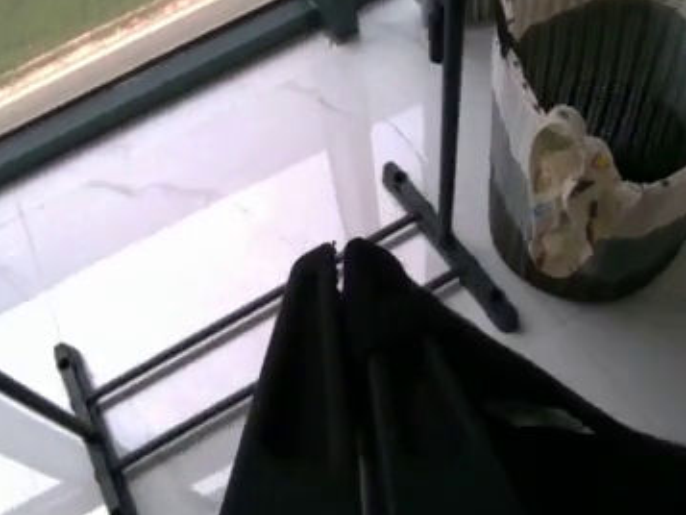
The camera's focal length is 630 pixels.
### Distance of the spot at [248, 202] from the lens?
126.3 centimeters.

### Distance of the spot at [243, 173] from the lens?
130.5 centimeters.

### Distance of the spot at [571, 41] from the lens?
107.0 centimeters.

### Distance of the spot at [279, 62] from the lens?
147.0 centimeters.

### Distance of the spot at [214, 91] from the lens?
143.7 centimeters.

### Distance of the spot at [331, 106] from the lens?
138.6 centimeters.

